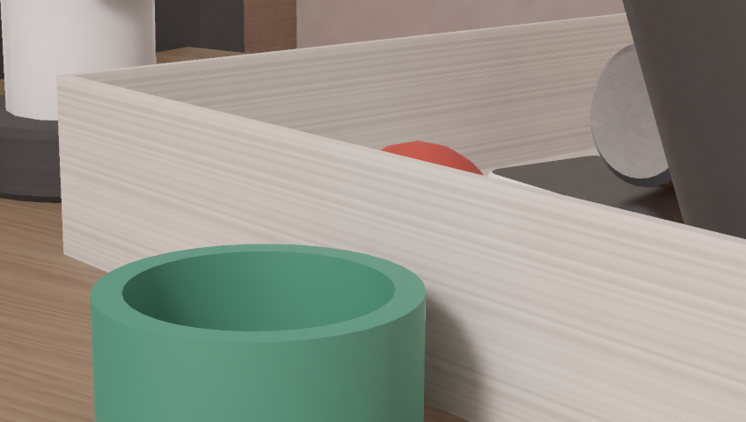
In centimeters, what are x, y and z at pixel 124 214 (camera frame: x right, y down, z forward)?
(-9.6, 0.1, 59.3)

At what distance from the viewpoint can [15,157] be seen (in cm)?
71.5

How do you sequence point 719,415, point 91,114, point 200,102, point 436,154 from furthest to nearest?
1. point 200,102
2. point 91,114
3. point 436,154
4. point 719,415

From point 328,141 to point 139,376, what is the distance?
0.125m

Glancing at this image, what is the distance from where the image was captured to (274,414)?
1.272 feet

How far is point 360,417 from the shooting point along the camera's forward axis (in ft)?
1.306

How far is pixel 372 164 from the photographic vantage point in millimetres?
476

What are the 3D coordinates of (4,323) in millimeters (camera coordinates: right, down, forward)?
(-131, 40, 546)

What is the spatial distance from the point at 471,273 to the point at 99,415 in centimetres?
11.5

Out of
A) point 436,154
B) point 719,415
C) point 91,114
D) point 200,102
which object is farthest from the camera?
point 200,102

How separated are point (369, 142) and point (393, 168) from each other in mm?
262

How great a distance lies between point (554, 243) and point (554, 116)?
399mm

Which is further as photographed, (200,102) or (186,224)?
(200,102)

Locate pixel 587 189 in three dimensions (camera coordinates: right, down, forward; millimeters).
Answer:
(99, -10, 709)

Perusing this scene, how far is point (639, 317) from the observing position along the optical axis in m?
0.404

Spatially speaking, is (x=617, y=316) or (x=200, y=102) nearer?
(x=617, y=316)

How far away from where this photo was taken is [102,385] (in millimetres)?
411

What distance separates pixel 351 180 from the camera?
0.485m

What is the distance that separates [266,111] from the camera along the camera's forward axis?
68.5 cm

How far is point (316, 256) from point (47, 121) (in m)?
0.308

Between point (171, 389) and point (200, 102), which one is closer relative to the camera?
point (171, 389)

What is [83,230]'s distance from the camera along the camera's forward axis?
2.034ft

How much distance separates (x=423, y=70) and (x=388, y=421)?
14.22 inches
